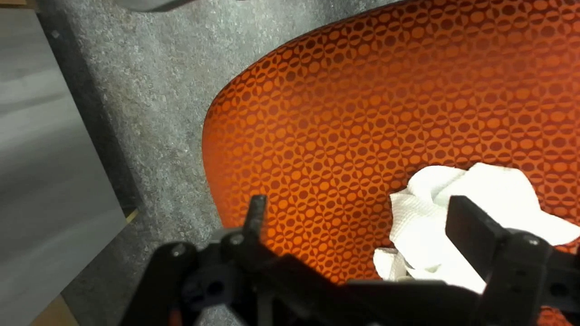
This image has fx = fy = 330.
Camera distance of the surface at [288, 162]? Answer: 423 mm
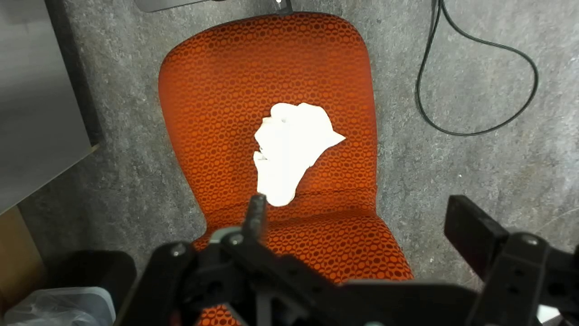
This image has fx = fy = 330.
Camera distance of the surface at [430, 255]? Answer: 1564 mm
